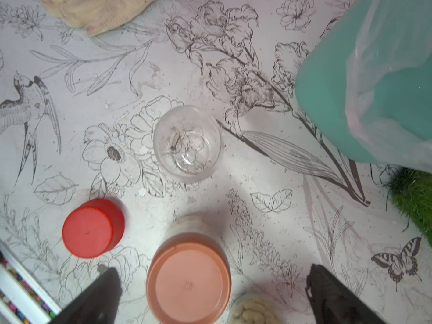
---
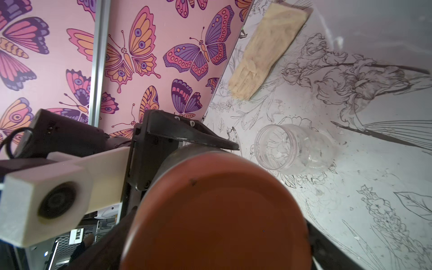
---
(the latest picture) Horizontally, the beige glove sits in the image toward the right.
